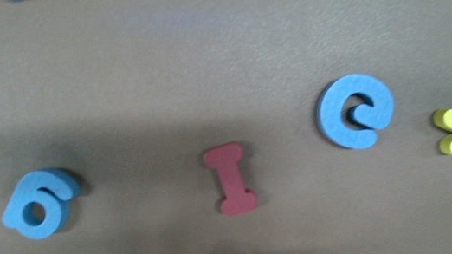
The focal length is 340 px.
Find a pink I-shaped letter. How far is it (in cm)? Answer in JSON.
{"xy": [222, 158], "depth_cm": 14.4}
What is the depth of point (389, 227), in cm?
16.1
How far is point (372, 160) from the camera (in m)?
0.154
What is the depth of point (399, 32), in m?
0.142
